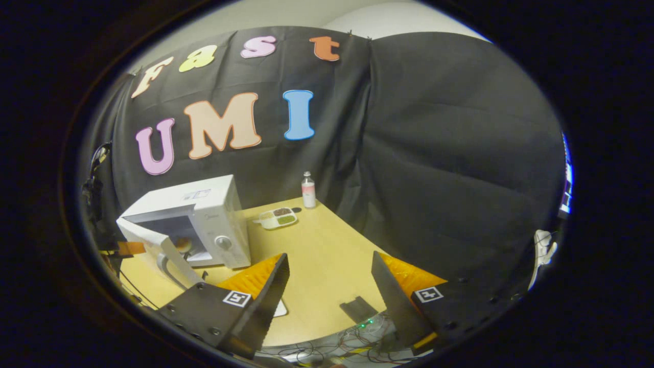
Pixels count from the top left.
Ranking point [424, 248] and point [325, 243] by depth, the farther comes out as point [424, 248].
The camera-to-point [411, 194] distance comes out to 77.8 centimetres.
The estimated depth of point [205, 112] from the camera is 53.2 centimetres.
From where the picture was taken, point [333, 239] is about 54.1 centimetres away.
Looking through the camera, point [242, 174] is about 73.4 centimetres away.
